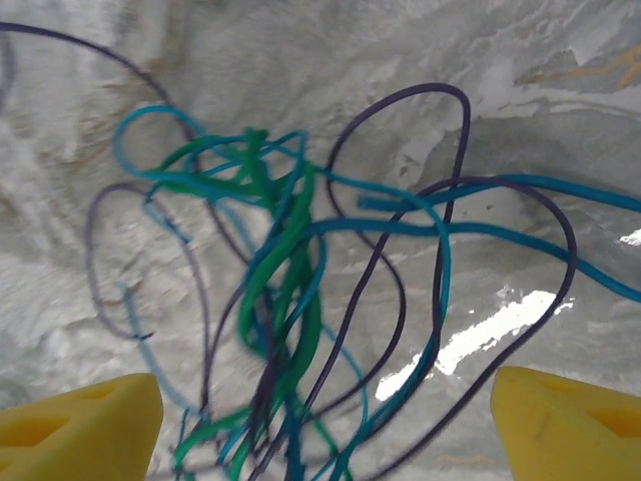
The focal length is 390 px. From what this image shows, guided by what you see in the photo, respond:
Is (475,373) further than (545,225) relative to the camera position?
Yes

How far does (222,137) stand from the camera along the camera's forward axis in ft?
0.442

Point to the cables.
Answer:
(290,281)

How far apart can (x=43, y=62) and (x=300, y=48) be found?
0.110 meters

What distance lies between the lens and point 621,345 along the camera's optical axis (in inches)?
4.45

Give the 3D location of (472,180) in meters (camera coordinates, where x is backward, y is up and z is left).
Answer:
(-0.111, 0.017, -0.043)

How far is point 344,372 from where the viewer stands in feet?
0.508

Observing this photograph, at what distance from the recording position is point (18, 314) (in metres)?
0.229

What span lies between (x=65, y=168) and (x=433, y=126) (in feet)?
0.510

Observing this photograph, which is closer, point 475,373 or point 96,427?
point 96,427

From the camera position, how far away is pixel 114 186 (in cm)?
16.3

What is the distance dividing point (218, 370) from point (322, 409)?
0.052 m

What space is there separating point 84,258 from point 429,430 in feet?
0.568

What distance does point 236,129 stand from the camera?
132 millimetres

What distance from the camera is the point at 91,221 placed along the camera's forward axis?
17.6 centimetres

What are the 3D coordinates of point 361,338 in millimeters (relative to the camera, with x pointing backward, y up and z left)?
(-146, -36, -15)

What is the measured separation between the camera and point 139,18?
0.427ft

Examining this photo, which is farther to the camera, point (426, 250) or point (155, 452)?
point (155, 452)
